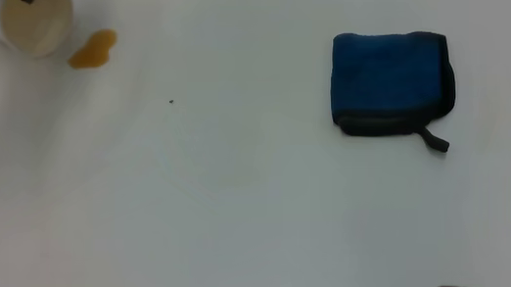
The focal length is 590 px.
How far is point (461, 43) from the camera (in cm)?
61.4
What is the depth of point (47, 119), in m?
0.593
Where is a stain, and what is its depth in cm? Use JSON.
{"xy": [93, 50], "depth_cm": 63.7}
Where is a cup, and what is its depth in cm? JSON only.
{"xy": [30, 14], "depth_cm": 59.6}
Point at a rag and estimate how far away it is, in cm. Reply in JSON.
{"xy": [391, 82], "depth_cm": 57.5}
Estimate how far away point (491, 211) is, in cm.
51.3
